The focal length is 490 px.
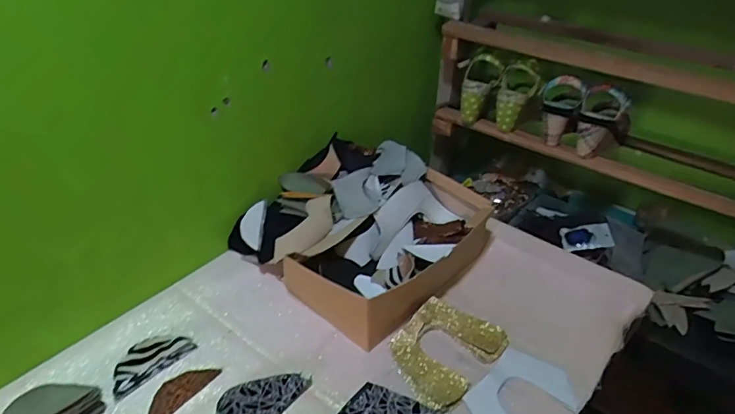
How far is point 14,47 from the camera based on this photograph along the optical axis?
62.4cm

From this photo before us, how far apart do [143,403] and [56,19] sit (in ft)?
1.649

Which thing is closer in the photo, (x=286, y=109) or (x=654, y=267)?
(x=286, y=109)

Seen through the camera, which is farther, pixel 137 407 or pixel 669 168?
pixel 669 168

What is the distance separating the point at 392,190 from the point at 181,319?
42.0 centimetres

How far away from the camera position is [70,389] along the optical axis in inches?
23.83

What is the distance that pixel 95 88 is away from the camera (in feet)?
2.195

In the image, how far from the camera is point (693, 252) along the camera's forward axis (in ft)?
3.480

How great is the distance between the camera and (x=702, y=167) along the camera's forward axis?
3.410ft

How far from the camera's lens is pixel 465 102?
3.534 feet

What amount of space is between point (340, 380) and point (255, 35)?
1.752 feet

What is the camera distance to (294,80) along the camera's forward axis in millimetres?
872

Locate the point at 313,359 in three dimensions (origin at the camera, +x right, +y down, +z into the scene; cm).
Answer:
(-7.8, 22.2, 70.8)

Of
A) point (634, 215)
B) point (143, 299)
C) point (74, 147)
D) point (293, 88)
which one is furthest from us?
point (634, 215)

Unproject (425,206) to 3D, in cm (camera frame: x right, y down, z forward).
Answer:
(10.7, -0.2, 90.4)

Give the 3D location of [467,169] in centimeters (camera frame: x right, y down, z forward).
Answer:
(28.5, -10.6, 138.7)

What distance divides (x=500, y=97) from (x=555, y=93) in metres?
0.133

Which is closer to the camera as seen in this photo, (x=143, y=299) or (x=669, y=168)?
(x=143, y=299)

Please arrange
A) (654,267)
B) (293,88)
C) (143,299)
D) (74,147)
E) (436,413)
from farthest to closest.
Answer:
(654,267) → (293,88) → (143,299) → (74,147) → (436,413)

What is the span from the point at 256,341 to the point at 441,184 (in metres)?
0.430

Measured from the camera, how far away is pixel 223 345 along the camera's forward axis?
724 mm

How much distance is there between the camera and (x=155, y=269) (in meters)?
0.785

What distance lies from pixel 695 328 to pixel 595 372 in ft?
1.234
